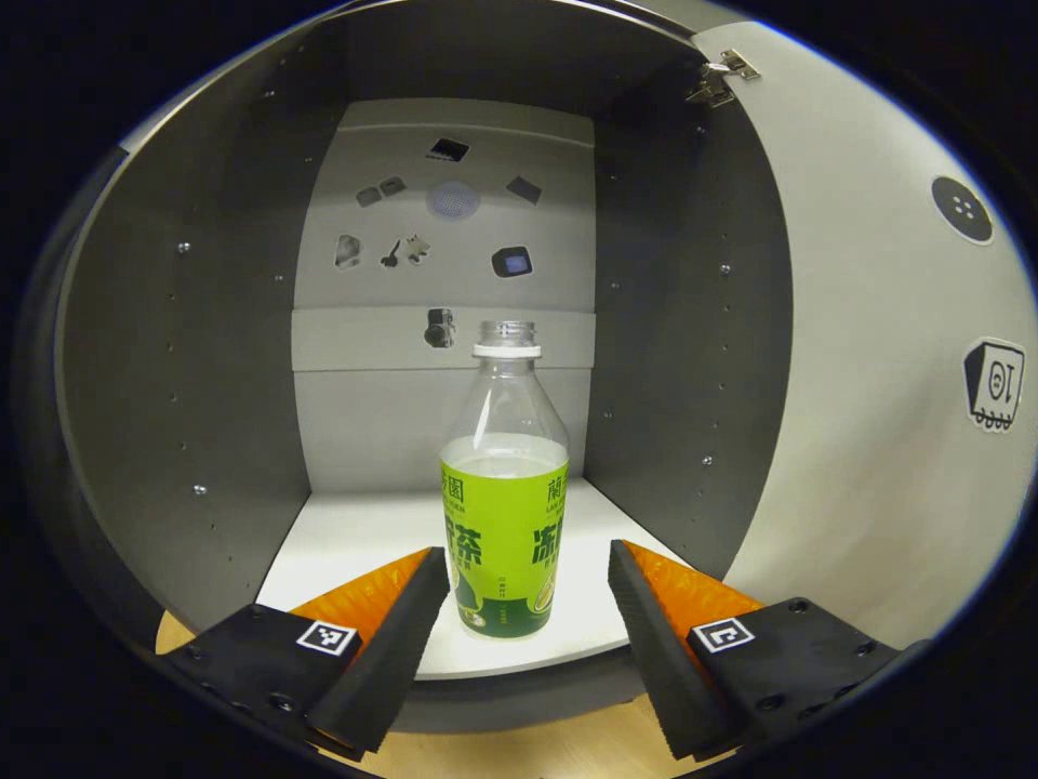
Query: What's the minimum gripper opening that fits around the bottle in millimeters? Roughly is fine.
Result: Probably around 55 millimeters.
